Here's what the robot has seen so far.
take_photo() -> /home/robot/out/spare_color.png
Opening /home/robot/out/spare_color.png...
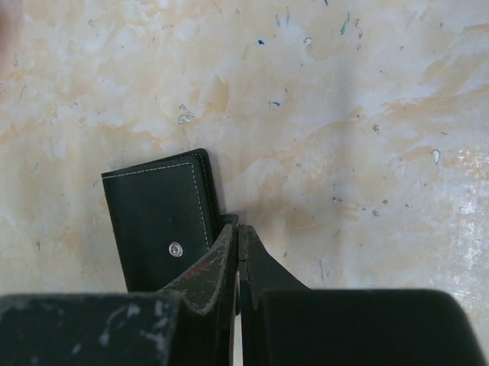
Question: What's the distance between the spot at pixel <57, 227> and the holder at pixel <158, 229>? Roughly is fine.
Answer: 112 mm.

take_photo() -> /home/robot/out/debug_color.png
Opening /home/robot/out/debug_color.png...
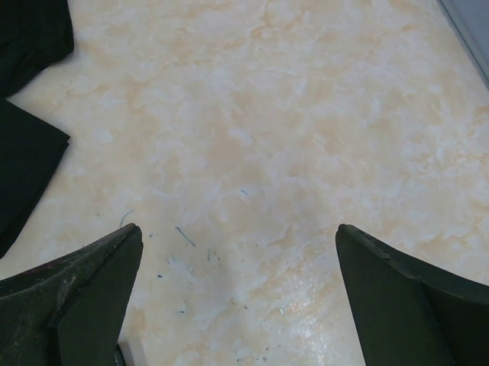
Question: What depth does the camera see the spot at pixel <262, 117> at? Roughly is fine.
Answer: 333 mm.

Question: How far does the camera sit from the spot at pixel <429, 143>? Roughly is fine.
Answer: 345 mm.

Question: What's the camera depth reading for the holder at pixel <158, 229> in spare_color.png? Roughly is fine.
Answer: 197 mm.

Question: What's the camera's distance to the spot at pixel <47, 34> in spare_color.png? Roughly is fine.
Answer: 237 mm.

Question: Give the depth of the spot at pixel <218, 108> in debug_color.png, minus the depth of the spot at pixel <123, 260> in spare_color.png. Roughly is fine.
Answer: 115 mm.

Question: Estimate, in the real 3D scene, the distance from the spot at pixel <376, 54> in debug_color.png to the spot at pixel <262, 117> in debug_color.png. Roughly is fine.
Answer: 161 mm.

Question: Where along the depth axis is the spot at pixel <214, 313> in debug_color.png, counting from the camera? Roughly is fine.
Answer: 273 mm.

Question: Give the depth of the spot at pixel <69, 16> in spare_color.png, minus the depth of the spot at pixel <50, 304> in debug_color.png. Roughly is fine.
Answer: 149 mm.

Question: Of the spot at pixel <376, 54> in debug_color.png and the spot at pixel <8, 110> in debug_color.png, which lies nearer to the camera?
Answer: The spot at pixel <8, 110> in debug_color.png.

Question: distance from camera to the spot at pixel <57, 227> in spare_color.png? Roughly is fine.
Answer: 257 mm.

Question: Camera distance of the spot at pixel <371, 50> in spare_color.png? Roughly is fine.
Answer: 160 mm.

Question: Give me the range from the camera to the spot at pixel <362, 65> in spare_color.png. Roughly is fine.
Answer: 162 mm.

